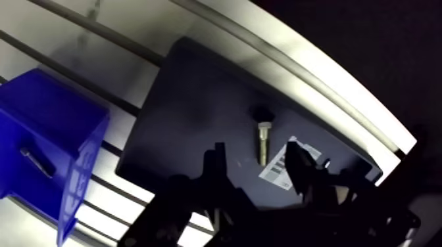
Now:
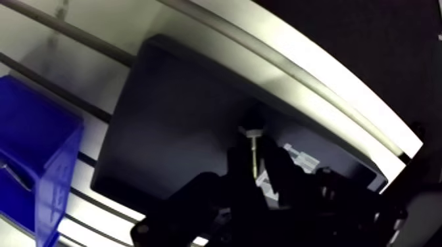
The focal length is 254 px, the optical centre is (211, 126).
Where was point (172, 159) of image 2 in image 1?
[191, 148]
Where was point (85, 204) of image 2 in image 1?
[103, 190]
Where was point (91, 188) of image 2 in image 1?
[116, 174]
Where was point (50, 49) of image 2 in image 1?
[81, 46]
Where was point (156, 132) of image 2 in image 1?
[178, 123]
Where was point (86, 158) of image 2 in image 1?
[110, 147]
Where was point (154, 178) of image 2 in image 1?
[173, 165]
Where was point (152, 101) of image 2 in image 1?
[176, 96]
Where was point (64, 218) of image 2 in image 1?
[82, 204]
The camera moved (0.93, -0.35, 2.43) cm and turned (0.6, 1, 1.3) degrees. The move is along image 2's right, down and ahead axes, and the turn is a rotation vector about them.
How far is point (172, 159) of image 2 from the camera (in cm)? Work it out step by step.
Match in image 1: (191, 148)
Lens distortion: small
Corrected for the turn = (191, 148) rotated by (-0.6, -1, -1.3) degrees = (187, 151)
Parallax in x = 187 - 172 = 15 px
Pixels from centre = 187 - 211 = -24 px
Depth = (focal length * move right - pixels from centre * move ahead) / parallax = (254 * 0.93 - (-24) * 2.43) / 15 = (236.22 - (-58.32)) / 15 = 294.54 / 15 = 19.6 cm
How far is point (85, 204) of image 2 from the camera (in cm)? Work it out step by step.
Match in image 1: (103, 190)
Lens distortion: too large to triangulate
Depth: about 22.9 cm
